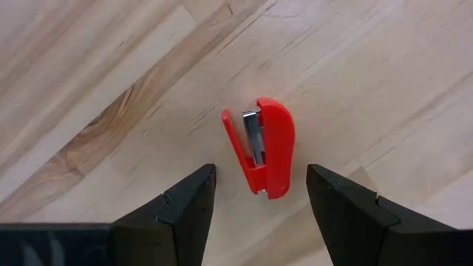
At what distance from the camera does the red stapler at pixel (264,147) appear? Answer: The range from the camera to the red stapler at pixel (264,147) is 3.6 in.
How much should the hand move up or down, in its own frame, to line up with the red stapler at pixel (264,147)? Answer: In the eye-in-hand camera, the up/down gap between the gripper's aim and the red stapler at pixel (264,147) is 0.8 in up.
